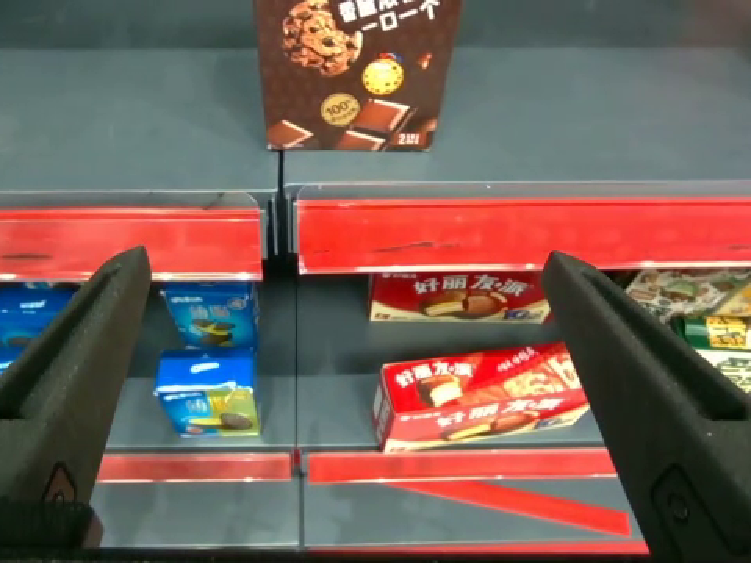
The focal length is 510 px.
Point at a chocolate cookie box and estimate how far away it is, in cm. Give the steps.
Pixel: (354, 71)
Opposite edges: (262, 75), (446, 75)
Apparent size = 446 - 262 = 184 px
Actual size ≈ 9.6 cm
Distance = focal length * actual size / apparent size = 510 * 9.6 / 184 = 26.6 cm
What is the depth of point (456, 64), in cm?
35.5
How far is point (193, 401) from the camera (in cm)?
53.7
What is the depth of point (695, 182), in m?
0.293
